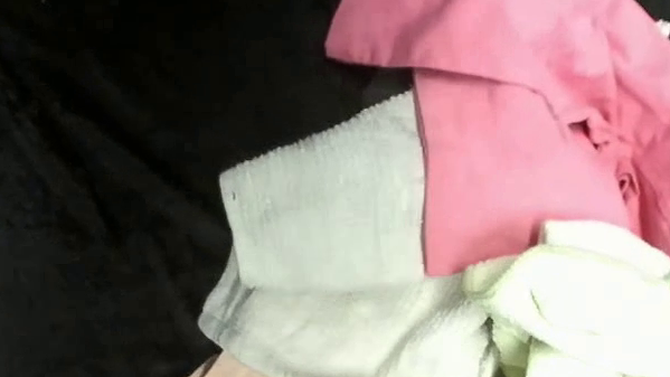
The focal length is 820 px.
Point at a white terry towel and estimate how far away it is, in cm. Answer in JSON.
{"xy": [322, 200], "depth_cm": 45.6}
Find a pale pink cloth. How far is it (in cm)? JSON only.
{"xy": [565, 122], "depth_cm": 50.2}
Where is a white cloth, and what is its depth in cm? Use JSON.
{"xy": [605, 357], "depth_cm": 43.3}
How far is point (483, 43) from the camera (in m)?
0.454
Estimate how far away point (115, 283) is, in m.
0.495
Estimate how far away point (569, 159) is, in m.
0.458
